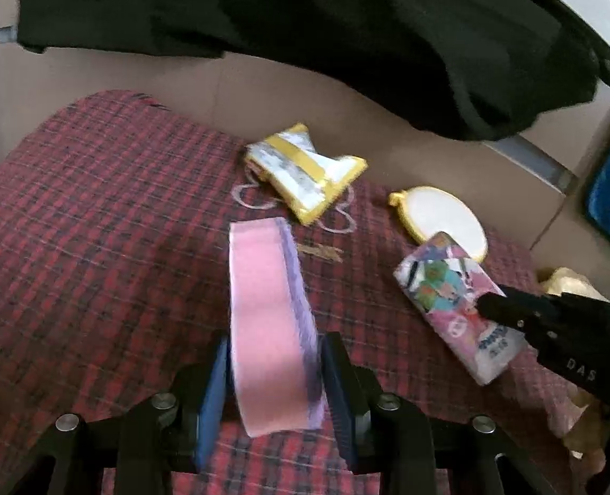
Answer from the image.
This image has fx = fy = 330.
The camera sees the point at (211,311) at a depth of 0.19 metres.
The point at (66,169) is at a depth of 0.23 metres.
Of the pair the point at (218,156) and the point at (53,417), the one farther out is the point at (218,156).
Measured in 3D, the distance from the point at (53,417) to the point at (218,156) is 0.26 metres.
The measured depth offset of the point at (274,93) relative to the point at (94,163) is 0.07 metres.
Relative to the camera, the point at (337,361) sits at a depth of 0.09 metres.
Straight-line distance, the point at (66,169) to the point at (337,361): 0.28 metres.
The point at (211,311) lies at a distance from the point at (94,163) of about 0.18 metres.
